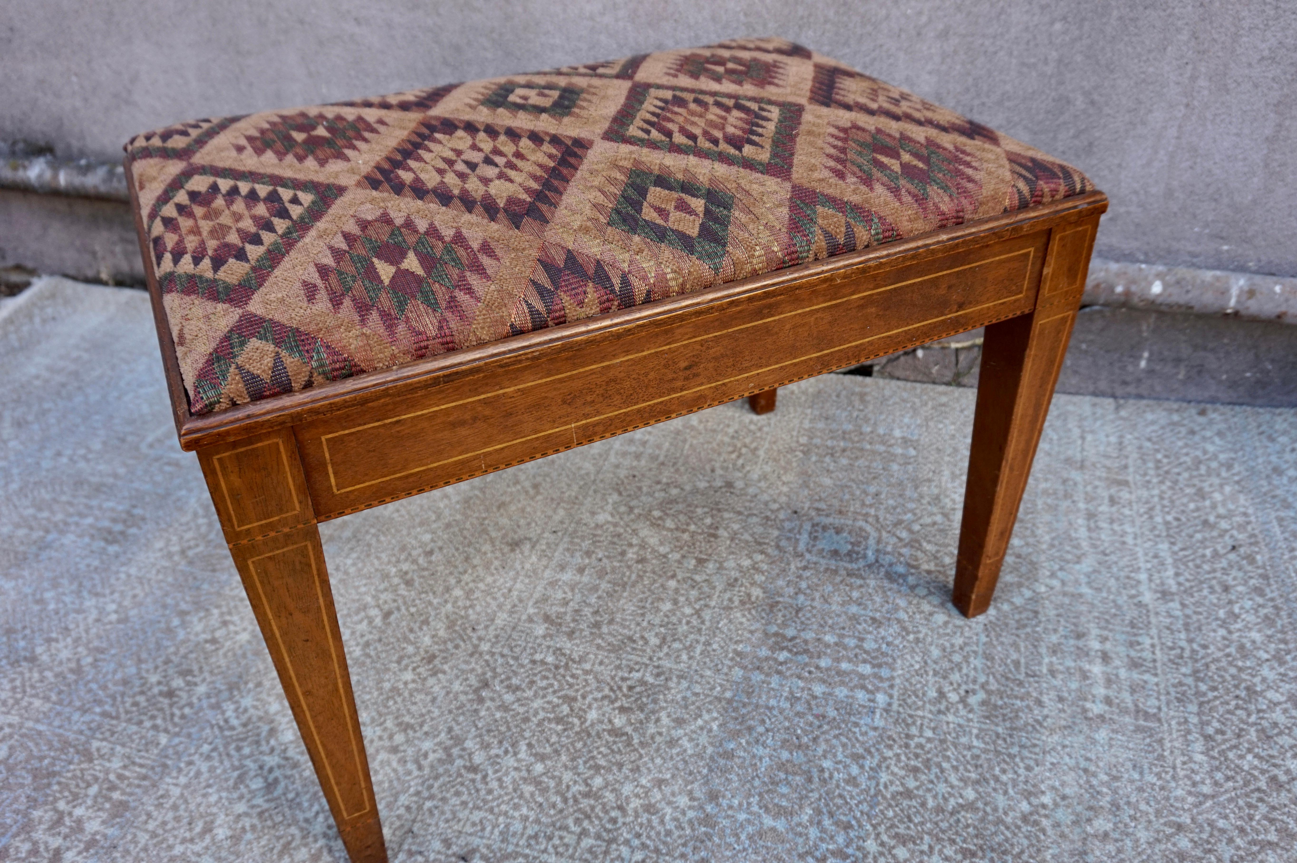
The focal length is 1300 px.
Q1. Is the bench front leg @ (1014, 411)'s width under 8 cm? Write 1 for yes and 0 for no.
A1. 1

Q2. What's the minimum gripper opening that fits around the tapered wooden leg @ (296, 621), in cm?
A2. 4.3 cm

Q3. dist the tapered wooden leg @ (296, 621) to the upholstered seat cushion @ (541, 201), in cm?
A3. 29.4 cm

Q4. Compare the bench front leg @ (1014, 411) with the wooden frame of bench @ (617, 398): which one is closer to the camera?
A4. The wooden frame of bench

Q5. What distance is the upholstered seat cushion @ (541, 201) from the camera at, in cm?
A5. 80.2 cm

